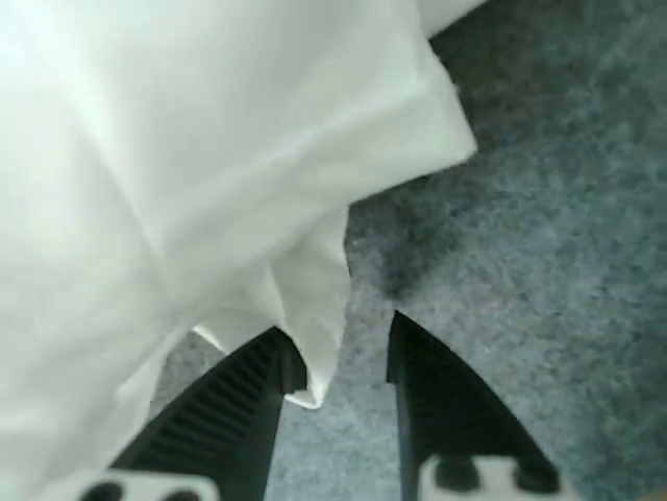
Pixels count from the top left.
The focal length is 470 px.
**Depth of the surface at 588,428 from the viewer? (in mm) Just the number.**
156

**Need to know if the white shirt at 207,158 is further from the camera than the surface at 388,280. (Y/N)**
N

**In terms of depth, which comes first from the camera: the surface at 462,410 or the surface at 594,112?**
surface at 462,410

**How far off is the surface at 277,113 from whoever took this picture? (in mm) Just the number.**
96

